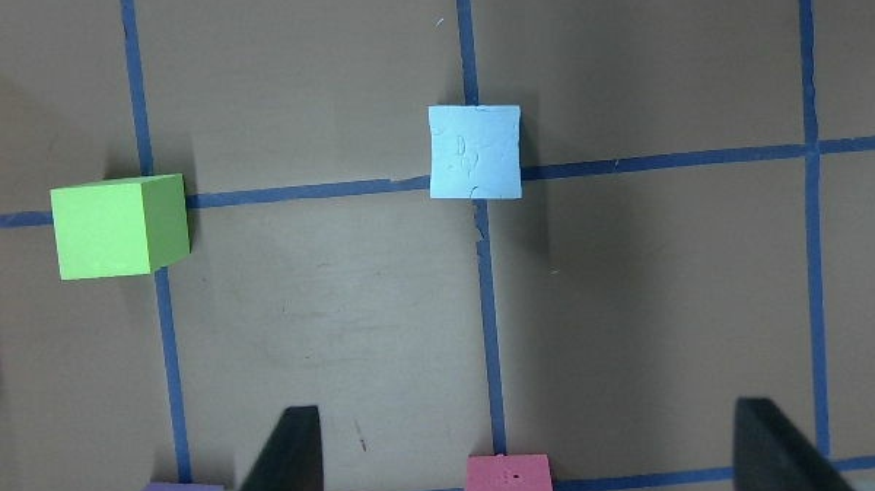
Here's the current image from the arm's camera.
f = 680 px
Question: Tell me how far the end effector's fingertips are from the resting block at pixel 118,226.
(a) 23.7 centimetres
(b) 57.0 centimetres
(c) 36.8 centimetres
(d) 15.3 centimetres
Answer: (c)

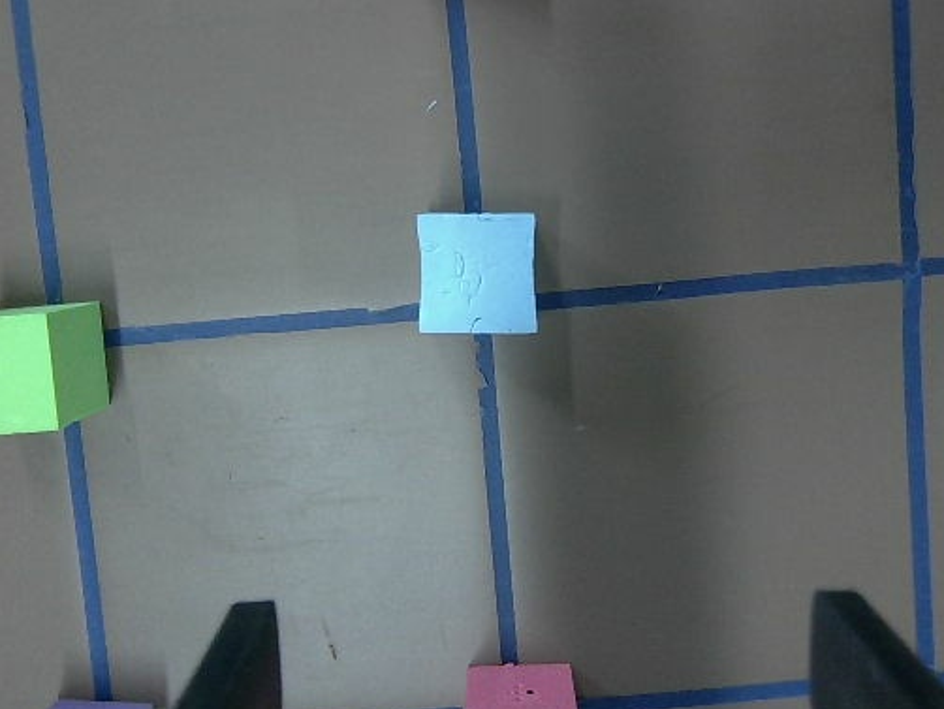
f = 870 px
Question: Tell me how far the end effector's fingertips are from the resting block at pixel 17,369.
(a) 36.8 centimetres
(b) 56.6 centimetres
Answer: (a)

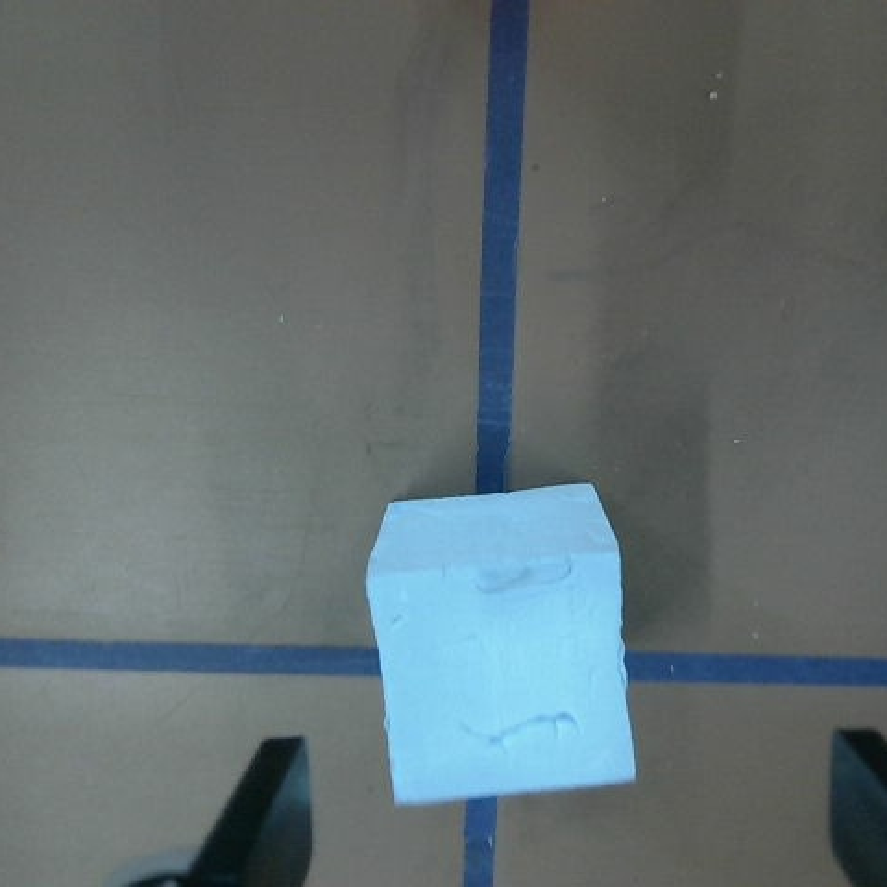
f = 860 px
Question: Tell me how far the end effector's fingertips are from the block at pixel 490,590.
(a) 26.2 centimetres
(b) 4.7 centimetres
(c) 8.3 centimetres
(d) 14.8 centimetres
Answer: (b)

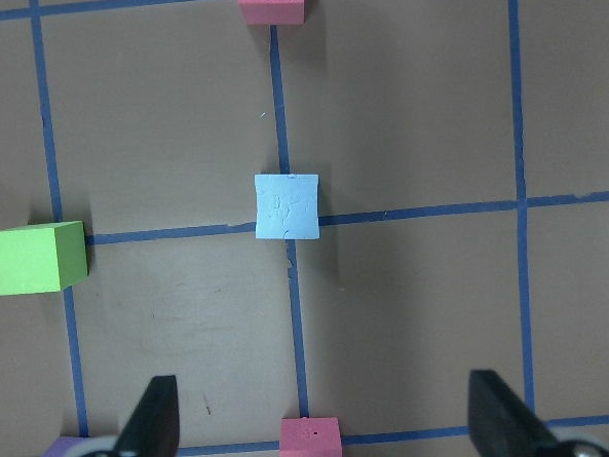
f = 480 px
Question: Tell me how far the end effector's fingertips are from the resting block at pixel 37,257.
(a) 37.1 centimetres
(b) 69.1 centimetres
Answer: (a)

